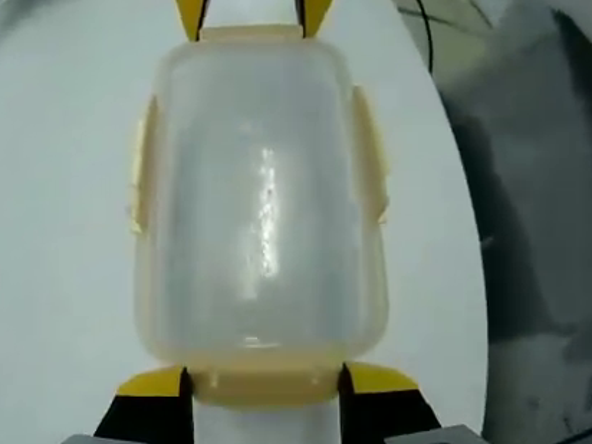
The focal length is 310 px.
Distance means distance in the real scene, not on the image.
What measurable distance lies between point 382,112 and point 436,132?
0.057 meters

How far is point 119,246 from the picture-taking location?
191 mm

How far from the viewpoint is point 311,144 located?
0.688 feet

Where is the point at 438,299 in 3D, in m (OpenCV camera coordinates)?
(0.111, 0.059, 0.212)

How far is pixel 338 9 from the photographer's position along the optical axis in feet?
1.010

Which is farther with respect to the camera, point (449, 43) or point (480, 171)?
point (449, 43)

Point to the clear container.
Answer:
(260, 204)

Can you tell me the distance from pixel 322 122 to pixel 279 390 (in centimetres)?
17.8

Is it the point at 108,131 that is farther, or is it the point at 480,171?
the point at 480,171

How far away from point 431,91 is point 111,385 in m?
0.390

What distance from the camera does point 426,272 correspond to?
0.217 metres

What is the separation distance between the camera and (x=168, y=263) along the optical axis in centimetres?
18.0

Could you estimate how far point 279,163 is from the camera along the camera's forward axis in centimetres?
20.3

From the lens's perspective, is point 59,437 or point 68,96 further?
point 68,96

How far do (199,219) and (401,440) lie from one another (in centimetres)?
16.7

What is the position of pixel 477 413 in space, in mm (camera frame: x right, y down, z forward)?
(160, 159, 187)

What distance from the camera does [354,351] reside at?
0.590 feet

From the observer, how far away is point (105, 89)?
0.231m
